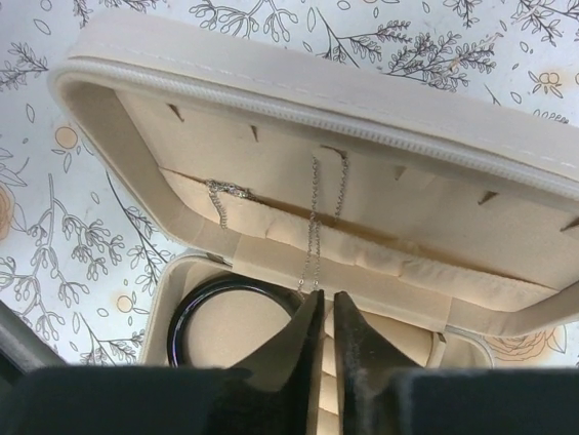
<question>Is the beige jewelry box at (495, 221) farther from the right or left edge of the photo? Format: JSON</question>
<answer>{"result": "left"}</answer>
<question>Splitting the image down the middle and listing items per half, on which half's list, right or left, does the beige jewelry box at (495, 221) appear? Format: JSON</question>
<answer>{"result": "right"}</answer>
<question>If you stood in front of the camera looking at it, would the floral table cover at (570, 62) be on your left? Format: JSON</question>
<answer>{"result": "yes"}</answer>
